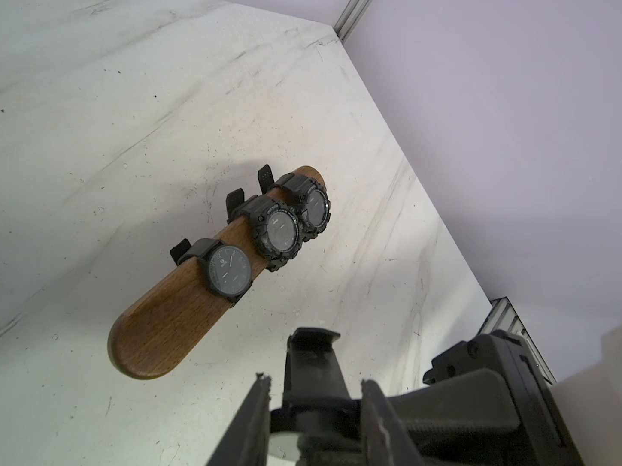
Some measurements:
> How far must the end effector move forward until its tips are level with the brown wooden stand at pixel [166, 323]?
3.6 inches
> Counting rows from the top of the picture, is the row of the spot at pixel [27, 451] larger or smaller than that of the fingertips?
Larger
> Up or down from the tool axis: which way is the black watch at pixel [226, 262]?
Down
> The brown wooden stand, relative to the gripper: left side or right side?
Left
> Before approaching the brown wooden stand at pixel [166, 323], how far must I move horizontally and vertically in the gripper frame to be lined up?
4.2 inches to the left, 2.2 inches down
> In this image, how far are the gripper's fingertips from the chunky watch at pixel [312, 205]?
8.8 inches
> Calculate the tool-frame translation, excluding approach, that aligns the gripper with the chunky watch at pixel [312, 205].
0.2 inches to the left, 1.0 inches down
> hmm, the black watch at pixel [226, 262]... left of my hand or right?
Left
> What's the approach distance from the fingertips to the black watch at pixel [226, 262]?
5.4 inches
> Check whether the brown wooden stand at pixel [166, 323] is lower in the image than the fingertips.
No
